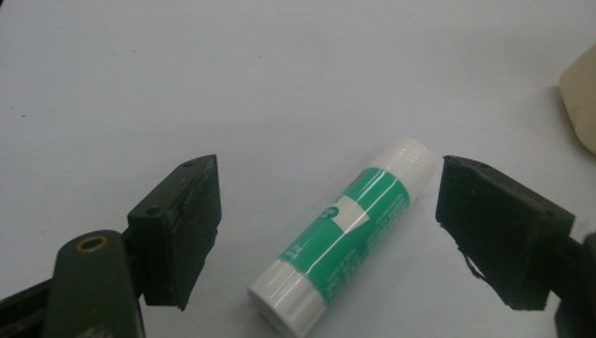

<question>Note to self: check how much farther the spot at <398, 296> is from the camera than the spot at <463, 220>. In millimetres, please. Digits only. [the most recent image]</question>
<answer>39</answer>
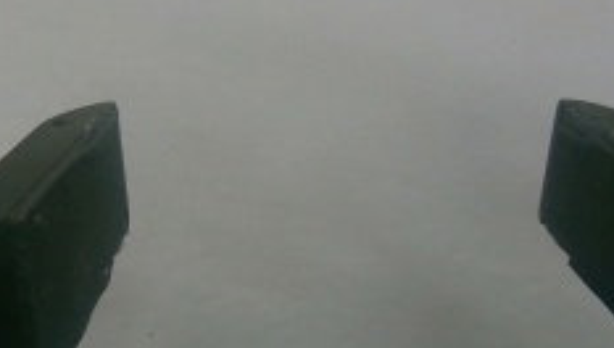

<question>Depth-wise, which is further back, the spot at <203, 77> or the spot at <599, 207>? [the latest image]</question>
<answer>spot at <203, 77></answer>
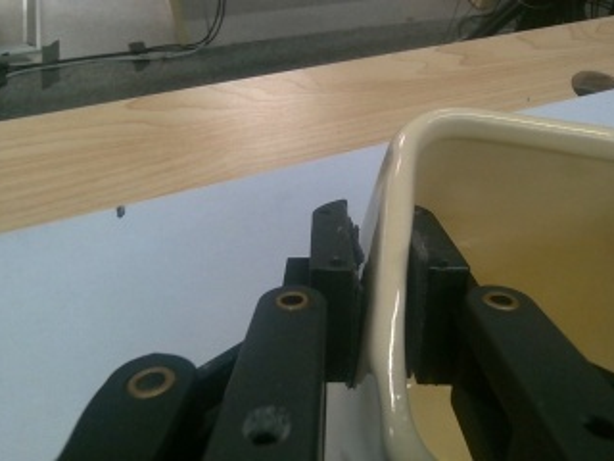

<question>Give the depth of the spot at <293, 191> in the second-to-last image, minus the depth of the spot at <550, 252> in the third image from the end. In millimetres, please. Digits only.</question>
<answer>71</answer>
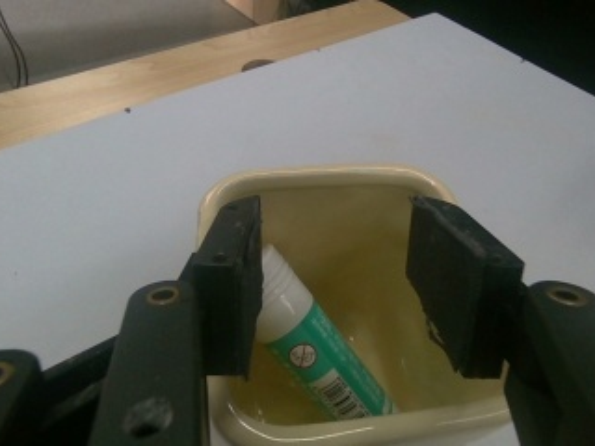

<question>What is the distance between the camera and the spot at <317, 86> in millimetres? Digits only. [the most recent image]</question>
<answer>365</answer>
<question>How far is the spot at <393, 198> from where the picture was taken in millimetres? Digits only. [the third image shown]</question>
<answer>72</answer>
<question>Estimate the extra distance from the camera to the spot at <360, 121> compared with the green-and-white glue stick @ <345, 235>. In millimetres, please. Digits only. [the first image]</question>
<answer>69</answer>
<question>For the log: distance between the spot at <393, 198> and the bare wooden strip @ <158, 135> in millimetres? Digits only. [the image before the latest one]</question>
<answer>225</answer>
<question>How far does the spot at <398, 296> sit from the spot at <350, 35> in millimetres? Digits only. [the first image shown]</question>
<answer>183</answer>
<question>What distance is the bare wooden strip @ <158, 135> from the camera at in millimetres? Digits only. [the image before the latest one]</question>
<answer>263</answer>
